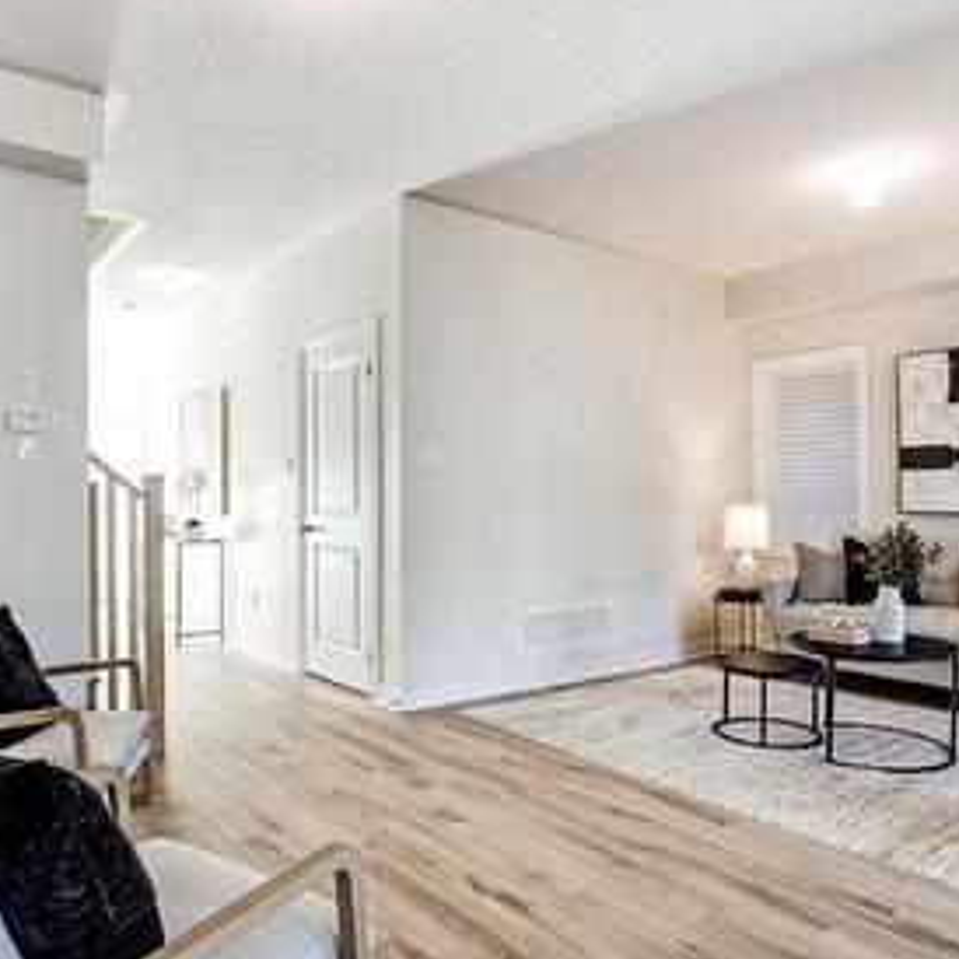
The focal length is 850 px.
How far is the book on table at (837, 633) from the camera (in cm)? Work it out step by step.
Edges: (802, 633), (871, 636)
Actual size ≈ 29.4 cm
Apparent size = √((871 - 802)² + (636 - 633)²) = 69 px
Distance = focal length · actual size / apparent size = 850 · 29.4 / 69 = 362.2 cm
